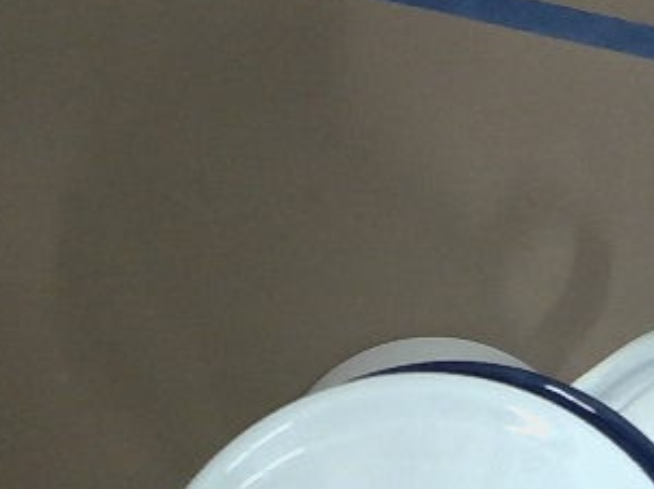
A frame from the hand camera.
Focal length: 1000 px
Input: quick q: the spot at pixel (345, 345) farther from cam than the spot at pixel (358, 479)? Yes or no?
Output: yes
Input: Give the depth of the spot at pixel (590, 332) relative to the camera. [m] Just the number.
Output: 0.290
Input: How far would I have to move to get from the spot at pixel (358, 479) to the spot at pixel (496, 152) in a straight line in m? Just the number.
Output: 0.143
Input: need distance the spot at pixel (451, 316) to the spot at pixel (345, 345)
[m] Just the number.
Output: 0.032
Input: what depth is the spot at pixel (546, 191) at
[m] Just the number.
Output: 0.290
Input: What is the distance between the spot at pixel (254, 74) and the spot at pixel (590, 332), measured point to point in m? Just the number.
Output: 0.123
